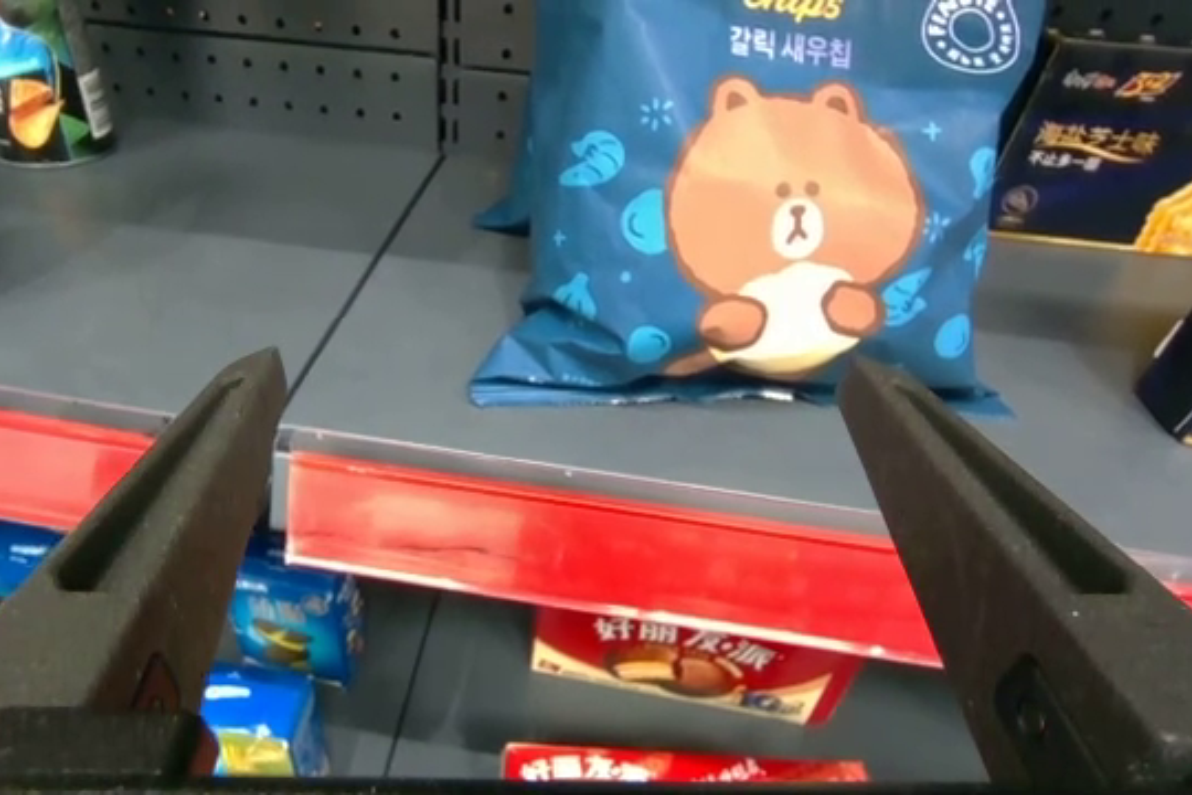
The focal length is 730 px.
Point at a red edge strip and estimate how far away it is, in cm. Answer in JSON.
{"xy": [502, 539], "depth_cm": 23.6}
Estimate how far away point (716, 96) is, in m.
0.211
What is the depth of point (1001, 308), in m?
0.329
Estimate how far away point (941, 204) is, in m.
0.223
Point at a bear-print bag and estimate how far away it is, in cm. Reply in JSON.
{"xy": [747, 199], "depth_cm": 21.3}
